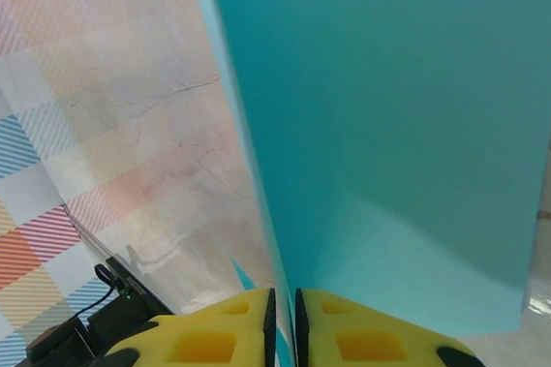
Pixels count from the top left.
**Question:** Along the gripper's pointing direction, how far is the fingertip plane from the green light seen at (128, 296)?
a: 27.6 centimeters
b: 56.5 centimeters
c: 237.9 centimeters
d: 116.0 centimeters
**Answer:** a

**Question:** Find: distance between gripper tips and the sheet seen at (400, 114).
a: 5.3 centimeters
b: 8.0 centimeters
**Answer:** a

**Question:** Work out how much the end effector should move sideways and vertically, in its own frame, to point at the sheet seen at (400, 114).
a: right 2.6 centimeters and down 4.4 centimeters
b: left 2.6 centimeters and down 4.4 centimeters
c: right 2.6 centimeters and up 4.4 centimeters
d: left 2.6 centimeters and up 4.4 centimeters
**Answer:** c

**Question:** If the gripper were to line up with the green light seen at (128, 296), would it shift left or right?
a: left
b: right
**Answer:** a

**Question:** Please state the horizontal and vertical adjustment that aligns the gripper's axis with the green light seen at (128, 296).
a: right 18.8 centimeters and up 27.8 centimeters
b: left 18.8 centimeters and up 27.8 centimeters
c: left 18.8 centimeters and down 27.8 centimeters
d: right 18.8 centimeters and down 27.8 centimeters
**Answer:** c

